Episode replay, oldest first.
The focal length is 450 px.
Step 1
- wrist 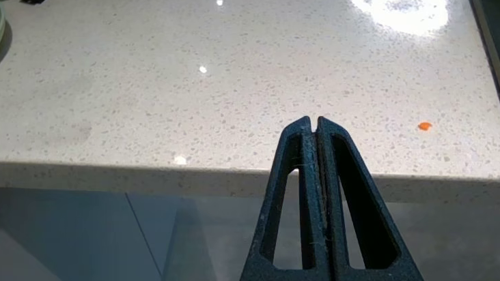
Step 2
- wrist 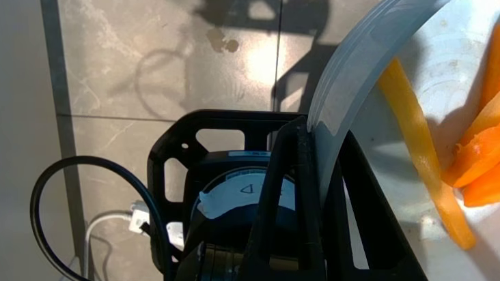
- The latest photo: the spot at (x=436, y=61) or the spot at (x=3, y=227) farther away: the spot at (x=3, y=227)
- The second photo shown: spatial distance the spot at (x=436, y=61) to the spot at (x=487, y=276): 0.105 m
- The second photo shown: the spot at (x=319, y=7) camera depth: 0.718 m
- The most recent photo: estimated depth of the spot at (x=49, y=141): 0.693 m
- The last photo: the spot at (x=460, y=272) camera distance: 0.205 m
